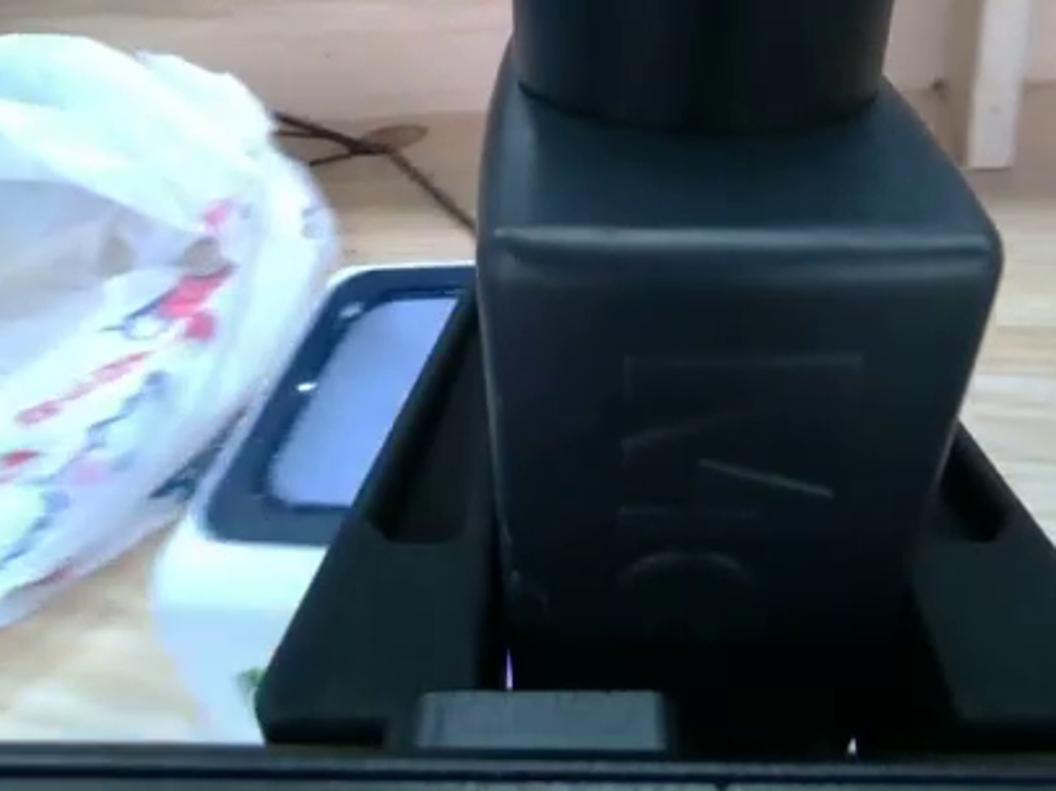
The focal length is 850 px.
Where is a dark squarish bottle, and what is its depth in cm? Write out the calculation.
Pixel: (742, 243)
Endpoints: (479, 275), (997, 275)
Size in the image = 997 − 479 = 518 px
True size ≈ 3.5 cm
Distance = focal length × true size / size in the image = 850 × 3.5 / 518 = 5.7 cm
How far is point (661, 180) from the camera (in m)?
0.062
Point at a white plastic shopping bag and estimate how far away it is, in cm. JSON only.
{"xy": [55, 232], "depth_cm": 42.9}
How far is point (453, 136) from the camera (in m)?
0.514
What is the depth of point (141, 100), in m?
0.386
